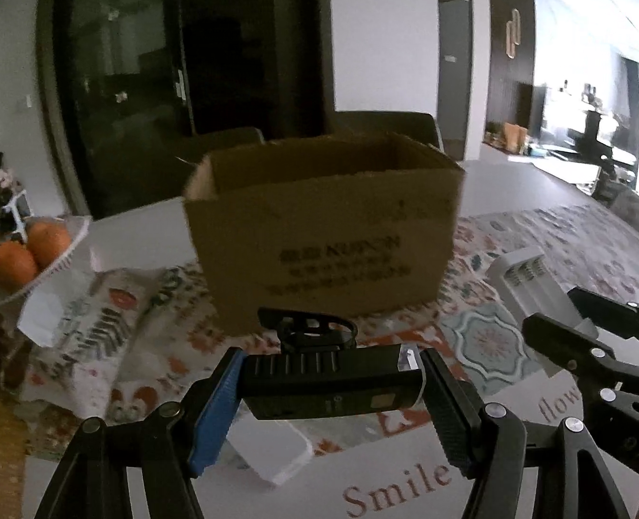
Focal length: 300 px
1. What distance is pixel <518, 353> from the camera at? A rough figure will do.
around 0.24 meters
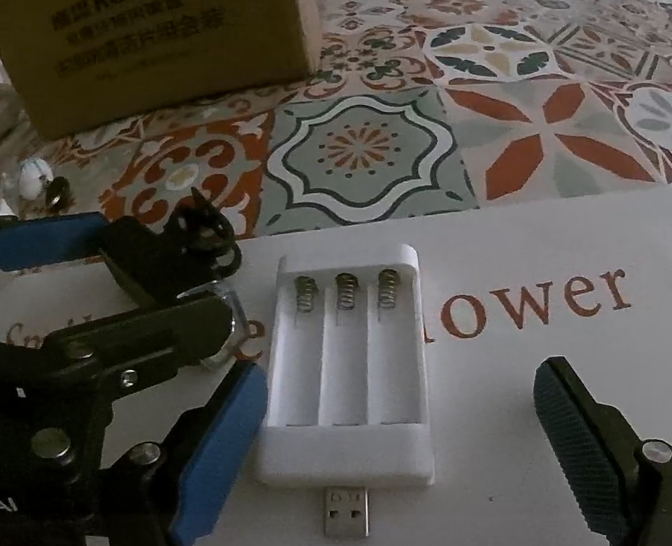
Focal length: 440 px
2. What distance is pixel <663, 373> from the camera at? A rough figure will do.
around 0.11 meters
